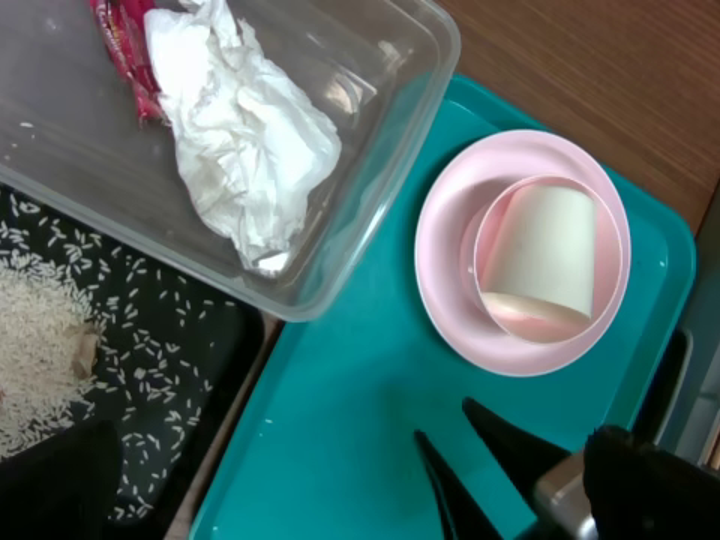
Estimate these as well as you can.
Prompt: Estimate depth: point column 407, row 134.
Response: 0.259 m.

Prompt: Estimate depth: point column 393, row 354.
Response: 0.368 m.

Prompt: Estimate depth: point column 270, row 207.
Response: 0.306 m.

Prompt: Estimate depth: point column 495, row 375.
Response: 0.391 m.

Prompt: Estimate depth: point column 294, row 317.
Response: 0.245 m.

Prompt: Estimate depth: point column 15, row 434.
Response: 0.304 m.

